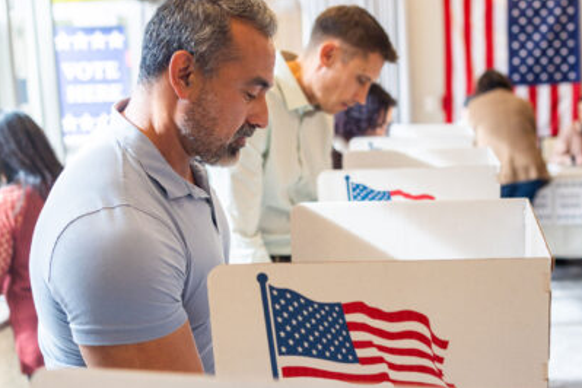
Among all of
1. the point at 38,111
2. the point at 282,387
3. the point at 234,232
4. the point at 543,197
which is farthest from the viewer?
the point at 543,197

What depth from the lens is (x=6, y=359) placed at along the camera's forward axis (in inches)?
92.9

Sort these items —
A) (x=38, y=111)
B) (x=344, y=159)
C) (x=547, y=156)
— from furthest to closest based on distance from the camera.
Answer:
(x=547, y=156) > (x=38, y=111) > (x=344, y=159)

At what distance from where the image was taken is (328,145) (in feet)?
7.71

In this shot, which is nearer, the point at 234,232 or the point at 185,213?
the point at 185,213

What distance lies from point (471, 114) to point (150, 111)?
363 cm

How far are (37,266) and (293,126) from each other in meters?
1.20

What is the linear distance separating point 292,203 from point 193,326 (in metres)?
1.10

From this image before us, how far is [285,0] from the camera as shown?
20.3ft

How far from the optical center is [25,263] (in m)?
2.38

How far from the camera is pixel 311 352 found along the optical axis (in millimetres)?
1119

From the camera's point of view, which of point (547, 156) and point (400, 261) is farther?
point (547, 156)

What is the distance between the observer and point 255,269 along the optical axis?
3.65ft

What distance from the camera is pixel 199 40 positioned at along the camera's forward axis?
1.11m

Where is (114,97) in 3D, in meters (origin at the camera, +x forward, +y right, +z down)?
(4.65, -0.98, -0.54)

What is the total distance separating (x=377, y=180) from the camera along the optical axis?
6.93ft

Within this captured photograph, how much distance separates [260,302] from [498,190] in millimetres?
1139

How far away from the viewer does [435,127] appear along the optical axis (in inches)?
170

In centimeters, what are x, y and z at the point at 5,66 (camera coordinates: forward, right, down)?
(362, -123, -55)

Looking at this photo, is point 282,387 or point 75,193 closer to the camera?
point 282,387

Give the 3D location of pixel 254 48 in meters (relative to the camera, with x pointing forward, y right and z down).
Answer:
(1.15, -0.05, -0.20)

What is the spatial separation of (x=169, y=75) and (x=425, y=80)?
5.15 m

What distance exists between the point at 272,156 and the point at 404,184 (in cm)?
35
